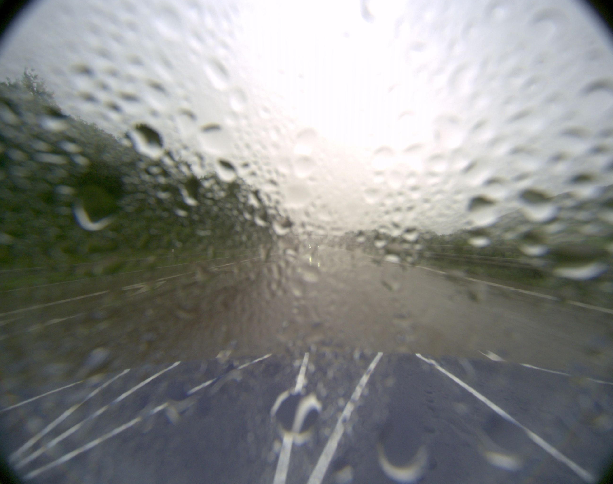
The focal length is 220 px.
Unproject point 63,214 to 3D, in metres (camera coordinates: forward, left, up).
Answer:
(17.63, 19.69, 2.20)

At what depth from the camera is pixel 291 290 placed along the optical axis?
291 inches

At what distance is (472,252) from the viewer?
10428mm

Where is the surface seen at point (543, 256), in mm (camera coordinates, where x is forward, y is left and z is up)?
(7039, -7768, -466)

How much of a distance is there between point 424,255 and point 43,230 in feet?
82.1

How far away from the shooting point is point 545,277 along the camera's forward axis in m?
7.38

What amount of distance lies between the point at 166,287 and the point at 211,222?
3930cm

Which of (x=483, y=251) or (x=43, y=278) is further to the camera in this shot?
(x=43, y=278)

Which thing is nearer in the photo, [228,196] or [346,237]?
[346,237]

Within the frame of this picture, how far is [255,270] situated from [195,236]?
78.6 ft

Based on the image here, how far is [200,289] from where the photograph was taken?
833 centimetres

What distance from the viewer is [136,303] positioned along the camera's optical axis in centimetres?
653

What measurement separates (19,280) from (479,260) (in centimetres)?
2330

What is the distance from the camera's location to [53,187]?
16.3 m

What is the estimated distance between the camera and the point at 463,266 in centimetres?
1089

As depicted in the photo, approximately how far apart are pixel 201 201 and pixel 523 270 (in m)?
40.7

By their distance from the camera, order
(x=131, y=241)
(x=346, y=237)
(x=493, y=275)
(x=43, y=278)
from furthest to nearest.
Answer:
(x=131, y=241), (x=43, y=278), (x=493, y=275), (x=346, y=237)

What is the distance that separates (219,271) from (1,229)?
13.4 m

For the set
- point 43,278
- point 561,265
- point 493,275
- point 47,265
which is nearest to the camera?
point 561,265

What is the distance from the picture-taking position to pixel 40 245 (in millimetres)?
13979

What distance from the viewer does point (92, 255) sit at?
16.8 m

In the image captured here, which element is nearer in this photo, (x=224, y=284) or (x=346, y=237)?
(x=346, y=237)

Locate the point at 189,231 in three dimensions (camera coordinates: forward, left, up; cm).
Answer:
(3221, 1739, 151)
